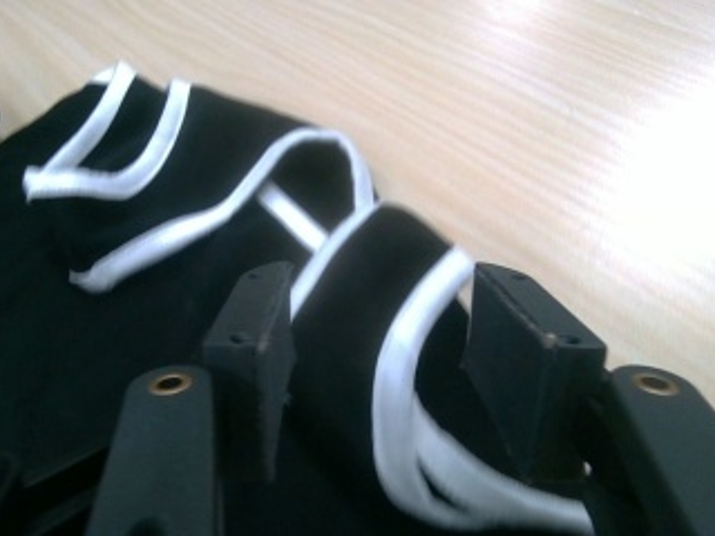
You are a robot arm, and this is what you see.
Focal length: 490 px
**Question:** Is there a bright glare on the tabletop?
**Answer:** Yes, a bright patch of light washes out part of the surface on the right.

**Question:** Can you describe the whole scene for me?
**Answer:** A crumpled black cloth with white edging lies on a pale wood-grain surface, spreading across the left and lower part of the view. Two dark gripper fingers reach in from the bottom, with a raised fold of the cloth between them. The right side of the surface is bare and brightly lit, and the image is a little blurry.

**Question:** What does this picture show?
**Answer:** A robot gripper's two dark jaws are positioned around a bunched-up piece of black fabric with white trim on a light wood-grain surface.

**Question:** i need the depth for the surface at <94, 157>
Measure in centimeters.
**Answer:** Approximately 23.0 cm.

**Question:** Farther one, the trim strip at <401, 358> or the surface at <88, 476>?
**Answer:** The trim strip at <401, 358> is further.

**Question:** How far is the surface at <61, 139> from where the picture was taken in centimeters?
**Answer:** It's about 24.1 cm away.

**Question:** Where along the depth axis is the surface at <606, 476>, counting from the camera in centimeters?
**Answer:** I'd say 6.7 cm.

